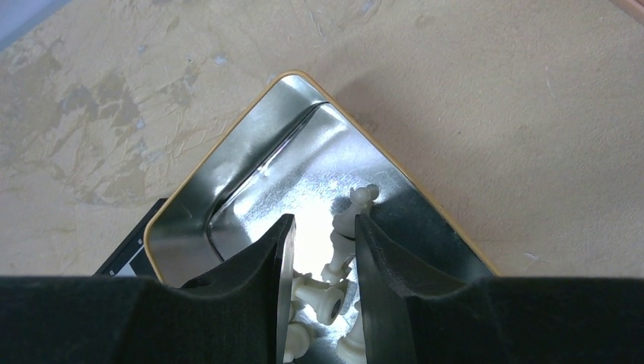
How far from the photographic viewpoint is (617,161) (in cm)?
13.9

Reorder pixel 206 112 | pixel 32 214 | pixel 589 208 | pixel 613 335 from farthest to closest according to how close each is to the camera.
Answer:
pixel 32 214
pixel 206 112
pixel 589 208
pixel 613 335

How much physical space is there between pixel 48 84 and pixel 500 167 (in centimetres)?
33.4

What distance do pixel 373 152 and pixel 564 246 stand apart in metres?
0.096

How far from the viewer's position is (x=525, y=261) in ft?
0.490

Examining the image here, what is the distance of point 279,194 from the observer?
188mm

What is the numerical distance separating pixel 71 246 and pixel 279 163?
0.187m

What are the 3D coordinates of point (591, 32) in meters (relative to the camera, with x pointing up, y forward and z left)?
(0.068, 0.144, -0.117)

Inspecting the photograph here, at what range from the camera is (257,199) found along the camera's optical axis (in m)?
0.193

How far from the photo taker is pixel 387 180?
6.56 inches

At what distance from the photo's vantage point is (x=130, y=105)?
23.3 centimetres

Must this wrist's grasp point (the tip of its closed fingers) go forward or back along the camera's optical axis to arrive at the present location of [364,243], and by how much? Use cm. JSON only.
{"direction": "back", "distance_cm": 4.1}

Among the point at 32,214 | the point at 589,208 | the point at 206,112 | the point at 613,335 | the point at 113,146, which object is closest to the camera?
the point at 613,335

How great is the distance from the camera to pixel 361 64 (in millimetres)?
178

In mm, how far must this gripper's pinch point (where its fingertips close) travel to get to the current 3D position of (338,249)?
23

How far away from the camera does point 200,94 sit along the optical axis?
213 mm

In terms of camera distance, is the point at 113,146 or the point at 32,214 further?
the point at 32,214

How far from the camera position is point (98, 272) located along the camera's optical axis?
215mm

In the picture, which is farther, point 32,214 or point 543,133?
point 32,214

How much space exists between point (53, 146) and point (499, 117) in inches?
12.45

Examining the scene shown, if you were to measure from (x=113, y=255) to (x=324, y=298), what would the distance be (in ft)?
0.479

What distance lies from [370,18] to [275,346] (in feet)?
0.543

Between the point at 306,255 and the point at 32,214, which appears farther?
the point at 32,214

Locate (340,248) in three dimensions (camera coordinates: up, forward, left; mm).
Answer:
(-30, 164, -6)

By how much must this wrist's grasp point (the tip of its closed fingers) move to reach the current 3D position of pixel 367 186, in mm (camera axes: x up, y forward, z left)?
(15, 20, -22)

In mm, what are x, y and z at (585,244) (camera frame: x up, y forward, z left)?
(-25, 142, -112)

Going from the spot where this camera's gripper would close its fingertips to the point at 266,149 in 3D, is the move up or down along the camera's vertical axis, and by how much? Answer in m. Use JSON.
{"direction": "up", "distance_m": 0.036}
